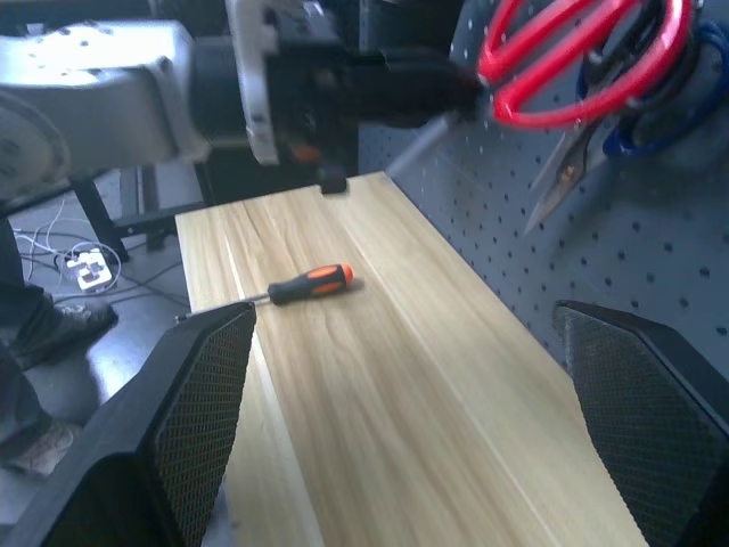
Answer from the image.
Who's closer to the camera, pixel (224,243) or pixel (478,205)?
Of pixel (478,205) and pixel (224,243), the one nearer the lens is pixel (478,205).
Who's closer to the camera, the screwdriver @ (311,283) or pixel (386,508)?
Of pixel (386,508) and the screwdriver @ (311,283), the one nearer the lens is pixel (386,508).
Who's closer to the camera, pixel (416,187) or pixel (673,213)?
Of pixel (673,213) and pixel (416,187), the one nearer the lens is pixel (673,213).
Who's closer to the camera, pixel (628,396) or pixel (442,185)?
Of pixel (442,185) and pixel (628,396), the one nearer the lens is pixel (628,396).
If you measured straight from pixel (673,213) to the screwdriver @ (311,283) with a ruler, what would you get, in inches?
Taking depth into account, pixel (673,213) and the screwdriver @ (311,283) are 11.9 inches apart.
